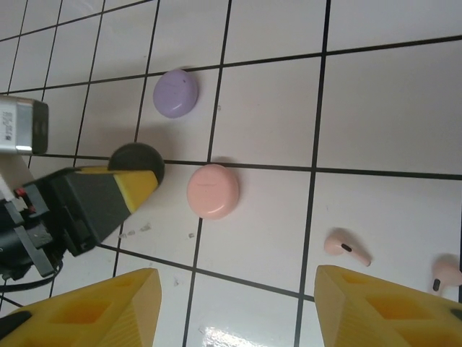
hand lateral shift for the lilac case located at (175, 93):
left 5.8 cm
